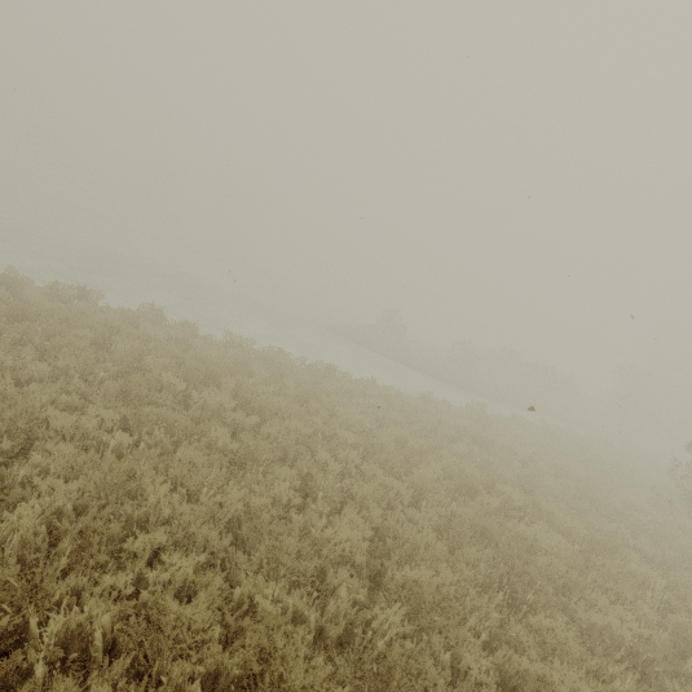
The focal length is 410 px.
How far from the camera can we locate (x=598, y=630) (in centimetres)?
581

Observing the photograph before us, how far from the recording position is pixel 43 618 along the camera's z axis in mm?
3243

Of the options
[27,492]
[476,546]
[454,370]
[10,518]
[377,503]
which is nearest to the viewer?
[10,518]

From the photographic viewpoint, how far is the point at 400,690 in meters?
3.80

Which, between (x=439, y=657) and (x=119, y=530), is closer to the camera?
(x=119, y=530)

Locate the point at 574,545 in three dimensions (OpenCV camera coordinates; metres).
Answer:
(4.63, 4.05, 8.94)

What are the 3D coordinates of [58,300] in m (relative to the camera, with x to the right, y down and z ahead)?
(-8.04, -1.27, 11.01)

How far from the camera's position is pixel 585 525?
9.65 m

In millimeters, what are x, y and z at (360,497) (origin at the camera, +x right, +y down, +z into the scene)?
(216, 2560, 7170)

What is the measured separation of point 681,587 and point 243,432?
28.6 feet

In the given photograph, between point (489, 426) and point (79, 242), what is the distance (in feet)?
92.8

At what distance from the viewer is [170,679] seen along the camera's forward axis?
3.21m

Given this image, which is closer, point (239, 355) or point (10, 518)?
point (10, 518)

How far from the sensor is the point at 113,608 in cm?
356

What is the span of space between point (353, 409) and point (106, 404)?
6.29 metres

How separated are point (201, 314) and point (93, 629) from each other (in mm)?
16923

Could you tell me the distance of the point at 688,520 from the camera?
12.4 metres

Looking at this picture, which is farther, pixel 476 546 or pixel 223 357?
pixel 223 357

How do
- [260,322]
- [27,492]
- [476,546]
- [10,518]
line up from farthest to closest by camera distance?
[260,322] > [476,546] > [27,492] > [10,518]

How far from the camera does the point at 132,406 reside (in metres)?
7.03

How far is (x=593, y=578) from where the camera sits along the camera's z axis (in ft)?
25.6
